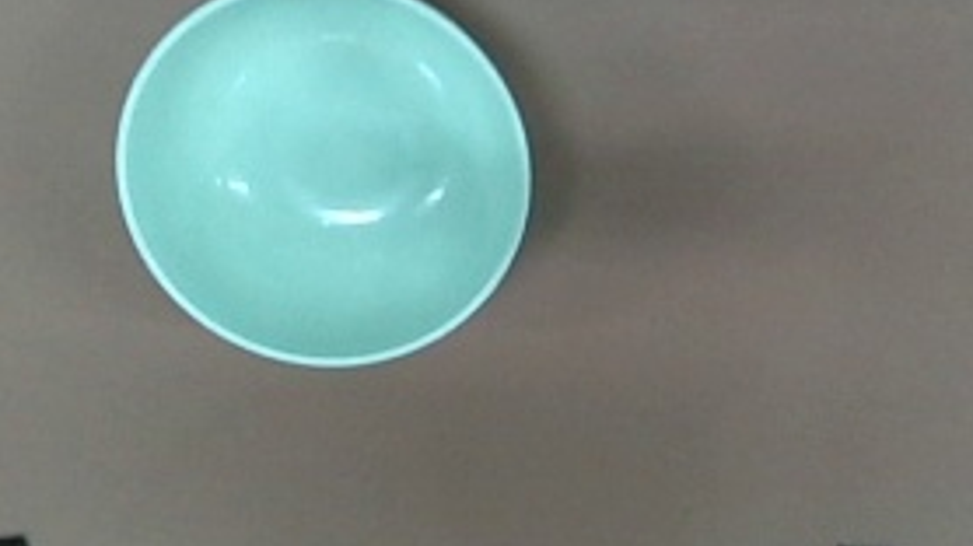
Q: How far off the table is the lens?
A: It's 0.467 m up.
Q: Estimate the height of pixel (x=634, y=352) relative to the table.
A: It's 0.000 m up.
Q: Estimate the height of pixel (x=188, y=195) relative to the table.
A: Its height is 0.031 m.
